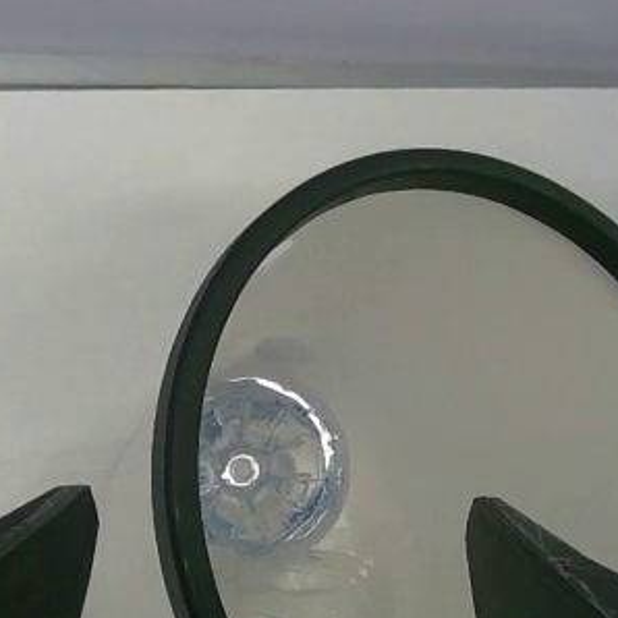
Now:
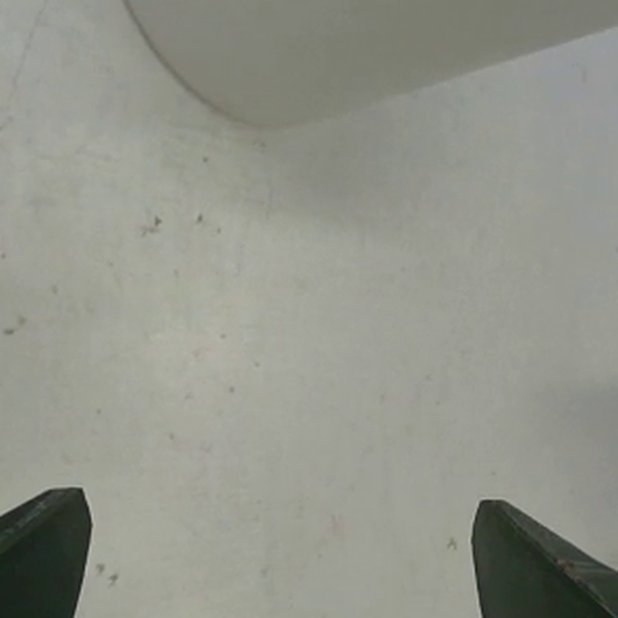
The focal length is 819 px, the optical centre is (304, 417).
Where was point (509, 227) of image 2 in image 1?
hidden
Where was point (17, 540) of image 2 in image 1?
on the gripper
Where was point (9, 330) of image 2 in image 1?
out of view
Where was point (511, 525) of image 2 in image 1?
on the gripper
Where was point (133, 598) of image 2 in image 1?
out of view
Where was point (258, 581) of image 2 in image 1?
out of view
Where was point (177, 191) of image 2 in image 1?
out of view
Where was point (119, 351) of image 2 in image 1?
out of view
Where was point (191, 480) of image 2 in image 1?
out of view
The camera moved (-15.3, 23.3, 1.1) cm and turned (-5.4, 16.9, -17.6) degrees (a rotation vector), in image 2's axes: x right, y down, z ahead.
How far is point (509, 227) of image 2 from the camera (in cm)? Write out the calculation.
In image 1: hidden, so can't triangulate
Estimated depth ~ 55.2 cm
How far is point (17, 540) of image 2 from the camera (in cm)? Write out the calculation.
In image 1: it moves with the camera, so can't triangulate
Estimated depth ~ 11.5 cm
